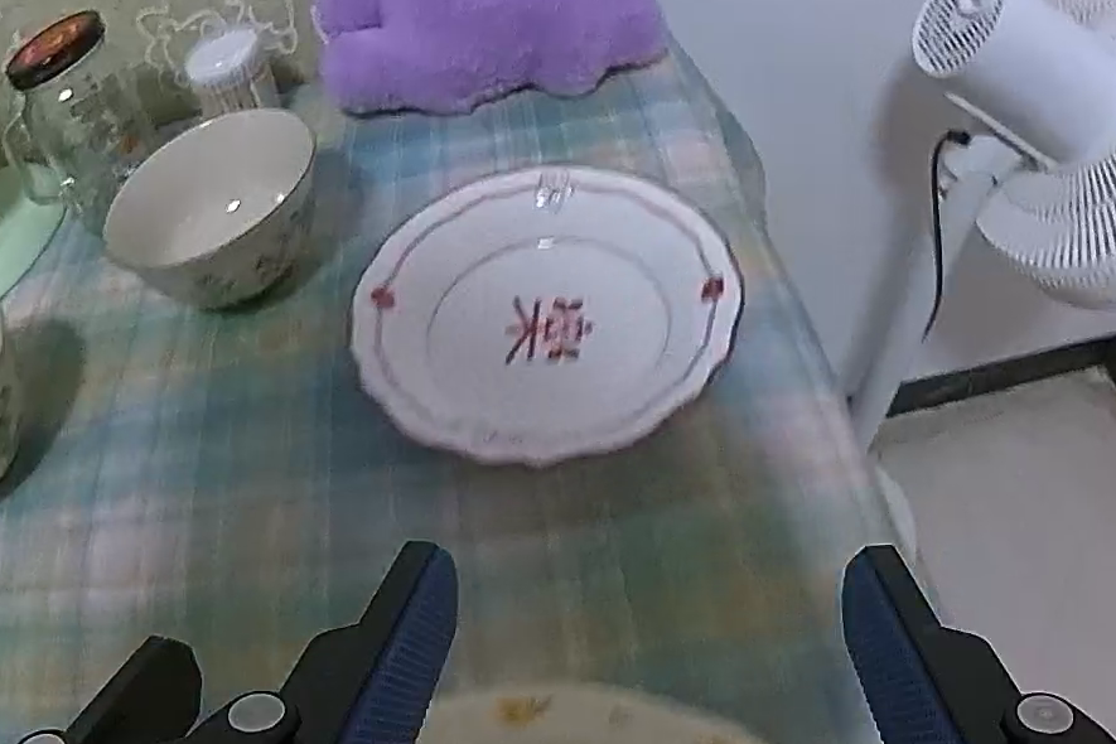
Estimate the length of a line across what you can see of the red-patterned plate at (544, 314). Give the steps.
Physical span ≈ 17.5 cm
Edges: (355, 356), (738, 272)
Span in the image = √((738 − 355)² + (356 − 272)²) = 392 px
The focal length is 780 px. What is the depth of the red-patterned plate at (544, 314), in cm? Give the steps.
Depth = focal length × physical span / span in the image = 780 × 17.5 / 392 = 34.8 cm
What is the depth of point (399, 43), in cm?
44.7
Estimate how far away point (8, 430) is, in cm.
29.5
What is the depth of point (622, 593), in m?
0.290
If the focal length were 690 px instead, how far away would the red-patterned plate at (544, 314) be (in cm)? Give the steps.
Depth = focal length × physical span / span in the image = 690 × 17.5 / 392 = 30.8 cm
